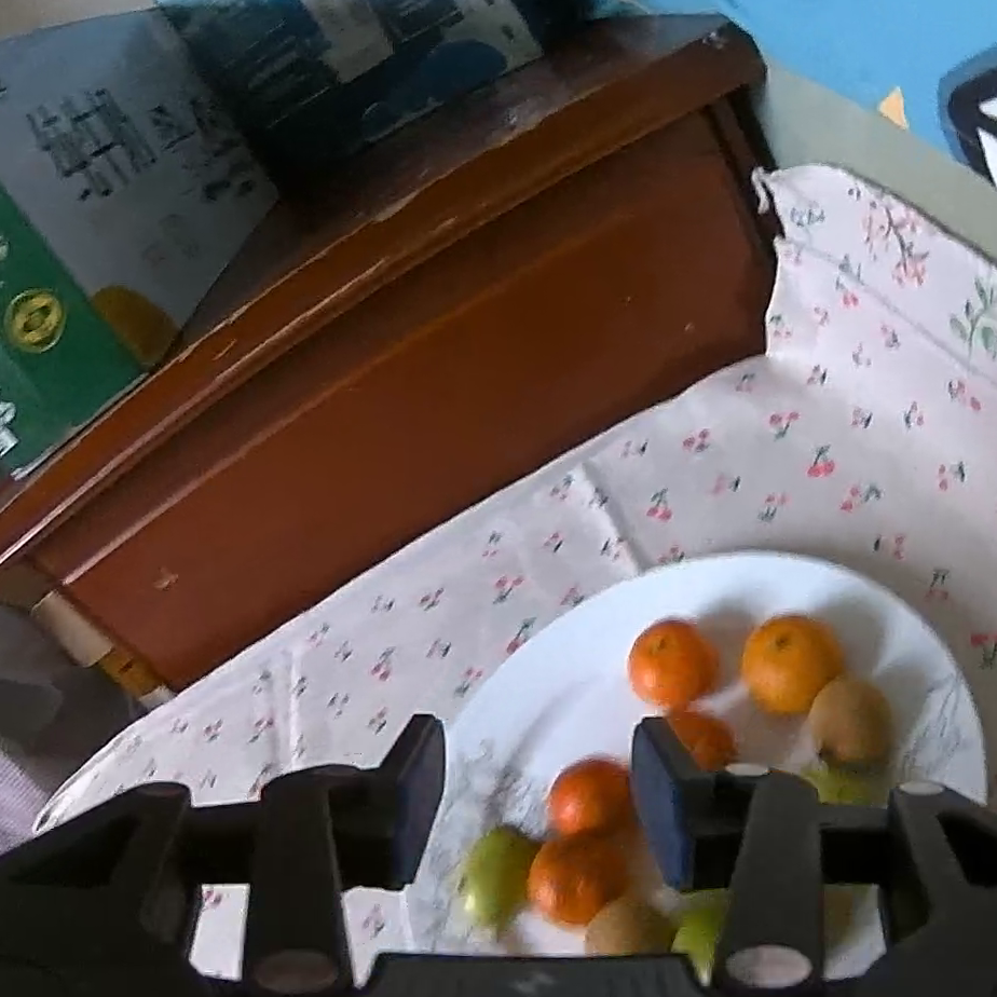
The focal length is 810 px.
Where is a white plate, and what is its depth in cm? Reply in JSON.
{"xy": [556, 705], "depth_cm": 30.8}
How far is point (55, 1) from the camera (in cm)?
50.5
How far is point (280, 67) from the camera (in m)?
0.483
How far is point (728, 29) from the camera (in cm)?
29.0
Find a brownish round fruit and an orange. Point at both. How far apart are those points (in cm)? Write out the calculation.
Brownish round fruit: pixel (850, 719), depth: about 21.9 cm
Orange: pixel (790, 656), depth: about 24.1 cm
Difference across the image: about 2.1 cm
Depth difference = 24.1 - 21.9 = 2.2 cm
Distance = sqrt(difference across the image^2 + depth difference^2) = sqrt(2.1^2 + 2.2^2) = 3.0 cm
